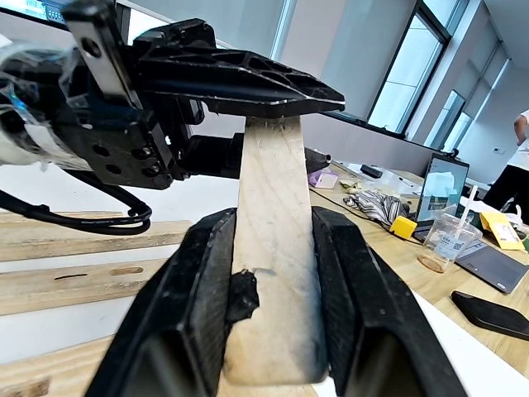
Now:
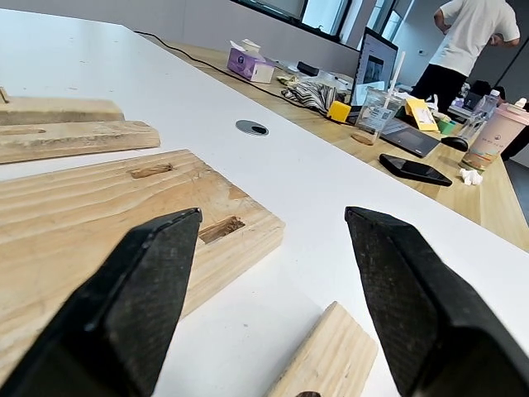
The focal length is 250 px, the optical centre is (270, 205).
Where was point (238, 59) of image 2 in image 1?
hidden
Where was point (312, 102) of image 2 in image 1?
[374, 214]
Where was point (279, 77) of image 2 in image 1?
[343, 181]
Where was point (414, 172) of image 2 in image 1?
[496, 323]
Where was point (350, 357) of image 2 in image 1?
out of view
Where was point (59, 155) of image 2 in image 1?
hidden
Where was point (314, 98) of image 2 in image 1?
[376, 209]
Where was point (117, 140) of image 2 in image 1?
hidden
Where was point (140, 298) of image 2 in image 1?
on the gripper
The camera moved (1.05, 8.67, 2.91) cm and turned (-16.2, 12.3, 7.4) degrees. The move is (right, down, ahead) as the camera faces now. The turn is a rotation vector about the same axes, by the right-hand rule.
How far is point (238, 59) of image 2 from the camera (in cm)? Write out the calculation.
Same point in image 1: hidden, so can't triangulate
Depth by eye ≈ 83.7 cm
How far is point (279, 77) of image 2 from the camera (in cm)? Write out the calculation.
Same point in image 1: (343, 181)
Lens distortion: small
Corrected for the turn = (343, 181) rotated by (16.2, -12.3, -7.4) degrees = (282, 102)
Disparity in y = 102 − 77 = 25 px
Pixels from centre = 102 − 205 = -103 px
Depth = (focal length × move down − pixels from centre × move ahead) ÷ disparity = (250 × 8.67 − (-103) × 2.91) ÷ 25 = (2167.5 − (-299.73)) ÷ 25 = 2467.23 ÷ 25 = 98.7 cm
